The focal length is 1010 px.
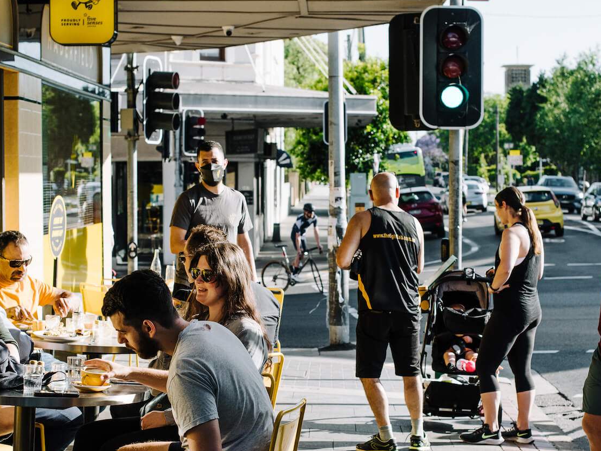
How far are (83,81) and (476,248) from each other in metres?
20.4

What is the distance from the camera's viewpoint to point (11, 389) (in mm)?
4396

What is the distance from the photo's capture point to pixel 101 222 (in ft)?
39.9

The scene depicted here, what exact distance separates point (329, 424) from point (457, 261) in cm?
191

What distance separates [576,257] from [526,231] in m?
19.3

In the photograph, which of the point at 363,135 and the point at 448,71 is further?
the point at 363,135

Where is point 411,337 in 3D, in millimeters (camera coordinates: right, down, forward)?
(789, 798, 7215)

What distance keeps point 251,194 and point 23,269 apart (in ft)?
68.3

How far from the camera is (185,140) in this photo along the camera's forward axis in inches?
606

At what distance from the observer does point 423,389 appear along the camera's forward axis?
856cm

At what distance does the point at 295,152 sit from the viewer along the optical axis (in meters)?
45.0

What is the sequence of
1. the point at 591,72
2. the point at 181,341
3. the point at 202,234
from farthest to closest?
the point at 591,72 → the point at 202,234 → the point at 181,341

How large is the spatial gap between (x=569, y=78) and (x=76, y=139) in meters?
64.3

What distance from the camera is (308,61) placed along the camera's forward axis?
74859mm

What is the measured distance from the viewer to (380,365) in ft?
23.5

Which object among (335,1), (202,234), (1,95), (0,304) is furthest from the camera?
(335,1)

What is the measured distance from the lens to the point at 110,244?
1279cm

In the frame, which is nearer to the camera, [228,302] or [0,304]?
[228,302]

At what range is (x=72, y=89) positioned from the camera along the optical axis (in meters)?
10.5

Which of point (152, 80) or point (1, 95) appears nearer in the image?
point (1, 95)

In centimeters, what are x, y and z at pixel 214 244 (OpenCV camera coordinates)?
(-39, 9, 459)

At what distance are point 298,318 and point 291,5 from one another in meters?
6.39

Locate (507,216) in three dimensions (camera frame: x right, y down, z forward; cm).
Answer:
(148, -6, 726)
